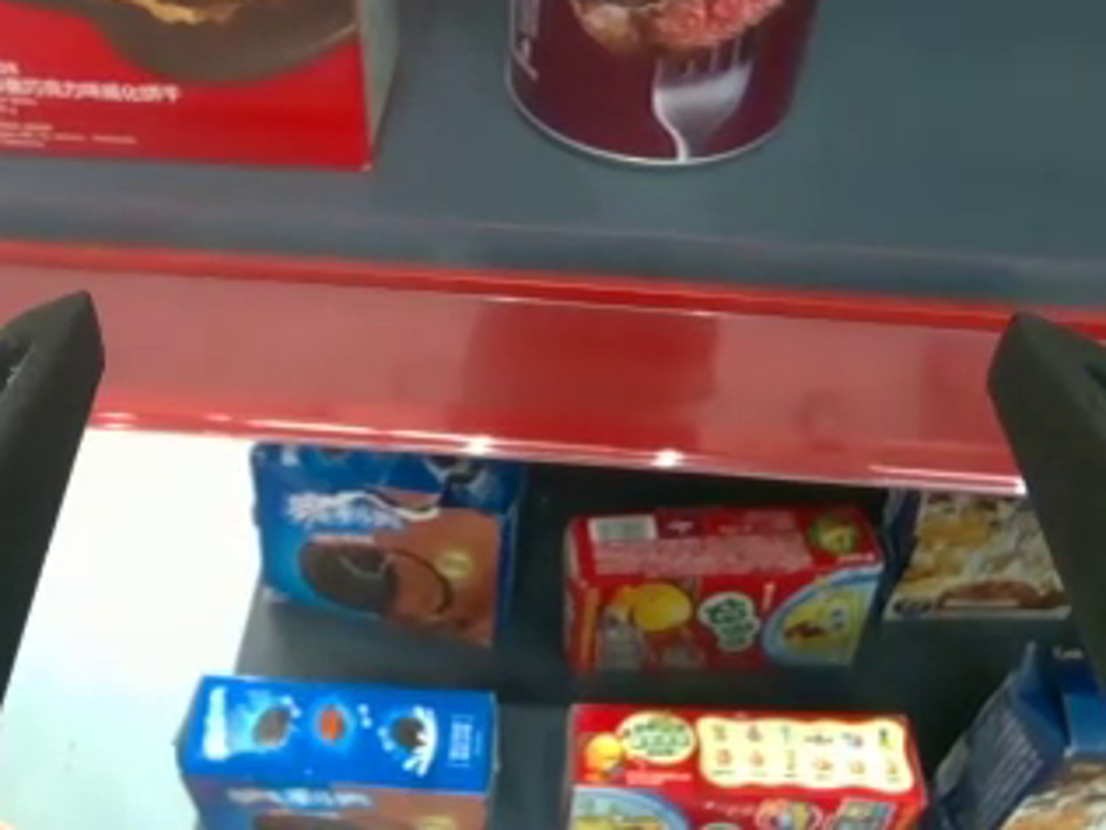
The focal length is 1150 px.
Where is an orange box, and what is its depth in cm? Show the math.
Location: (778, 793)
Endpoints: (573, 784), (926, 799)
Size in the image = √((926 - 573)² + (799 - 784)²) = 353 px
Actual size ≈ 14.3 cm
Distance from the camera = focal length · actual size / size in the image = 1150 · 14.3 / 353 = 46.6 cm
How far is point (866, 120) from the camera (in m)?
0.25
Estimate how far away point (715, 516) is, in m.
0.55
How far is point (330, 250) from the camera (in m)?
0.24
